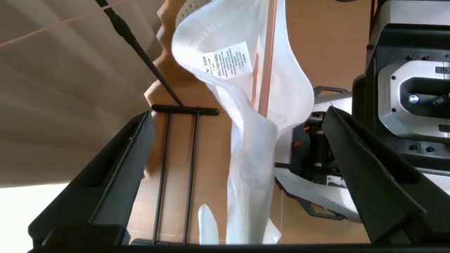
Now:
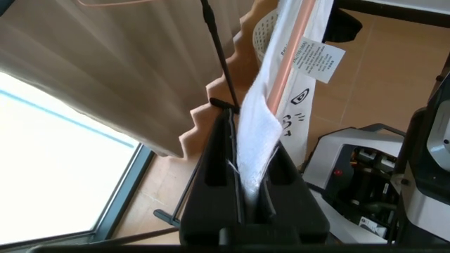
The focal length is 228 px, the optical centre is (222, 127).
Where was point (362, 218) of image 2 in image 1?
[328, 177]
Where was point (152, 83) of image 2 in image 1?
[79, 115]
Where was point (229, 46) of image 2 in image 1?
[154, 45]
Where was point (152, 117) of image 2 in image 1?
[93, 151]
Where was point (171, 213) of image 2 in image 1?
[151, 238]
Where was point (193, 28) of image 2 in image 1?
[107, 38]
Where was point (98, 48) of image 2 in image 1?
out of view
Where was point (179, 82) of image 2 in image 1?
[112, 101]
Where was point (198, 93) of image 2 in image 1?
[137, 104]
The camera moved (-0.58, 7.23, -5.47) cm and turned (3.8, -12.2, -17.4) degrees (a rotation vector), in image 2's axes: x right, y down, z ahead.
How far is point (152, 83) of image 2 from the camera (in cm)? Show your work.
Same point in image 1: (79, 115)
Lens distortion: small
Without the rotation = (79, 115) rotated by (-3.8, 12.2, 17.4) degrees = (146, 99)
Disparity in y = 99 − 83 = 16 px
Pixels from centre = 99 − 127 = -28 px
Depth = (focal length × move down − pixels from centre × move ahead) ÷ disparity = (228 × 7.23 − (-28) × (-5.47)) ÷ 16 = (1648.44 − 153.16) ÷ 16 = 1495.28 ÷ 16 = 93.5 cm
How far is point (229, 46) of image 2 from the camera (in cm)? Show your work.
Same point in image 1: (154, 45)
Lens distortion: small
Without the rotation = (154, 45) rotated by (-3.8, 12.2, 17.4) degrees = (228, 55)
Disparity in y = 55 − 46 = 9 px, too small to triangulate
Depth by eye ≈ 141.0 cm
